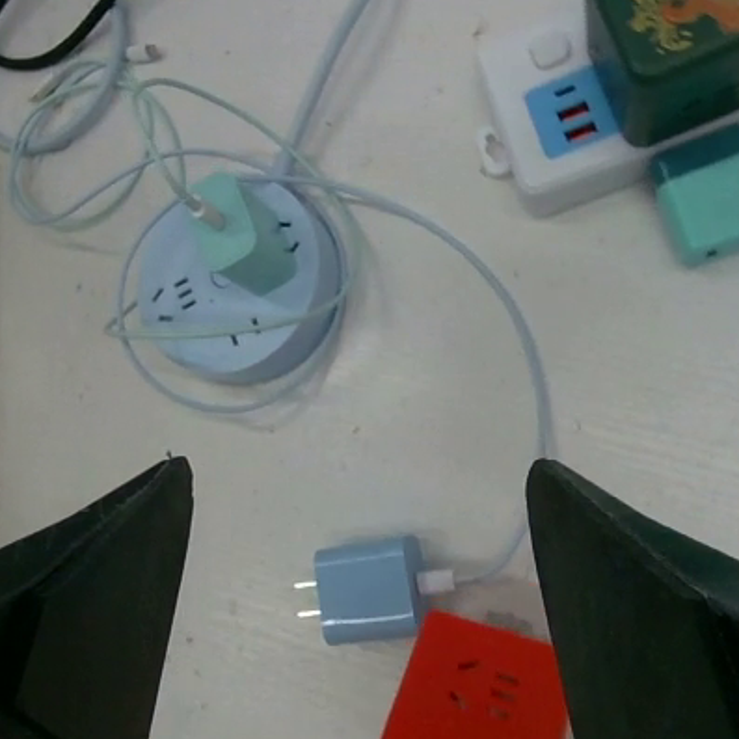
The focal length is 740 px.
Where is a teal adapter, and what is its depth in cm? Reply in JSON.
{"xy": [717, 207], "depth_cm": 28.8}
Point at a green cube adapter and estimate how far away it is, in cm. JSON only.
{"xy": [685, 25], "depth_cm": 24.0}
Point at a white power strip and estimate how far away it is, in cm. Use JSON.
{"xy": [555, 108], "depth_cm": 30.9}
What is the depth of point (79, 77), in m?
0.434
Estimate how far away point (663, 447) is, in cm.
30.6
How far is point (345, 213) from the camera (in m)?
0.367
